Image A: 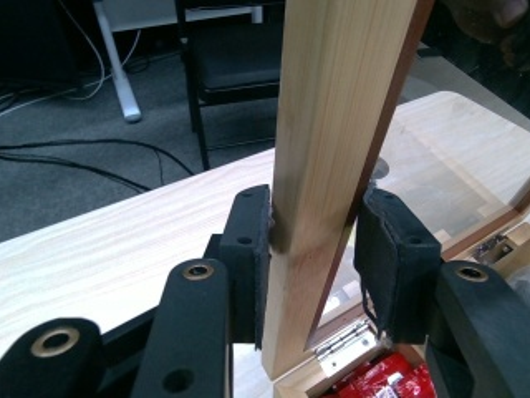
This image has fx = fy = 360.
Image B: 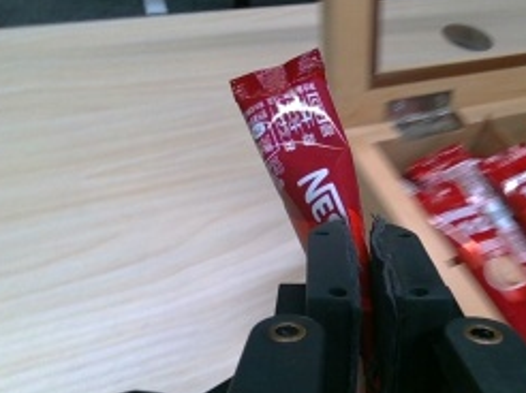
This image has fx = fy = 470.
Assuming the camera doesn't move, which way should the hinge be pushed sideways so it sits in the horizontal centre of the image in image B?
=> Left
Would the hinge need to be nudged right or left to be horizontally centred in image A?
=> Left
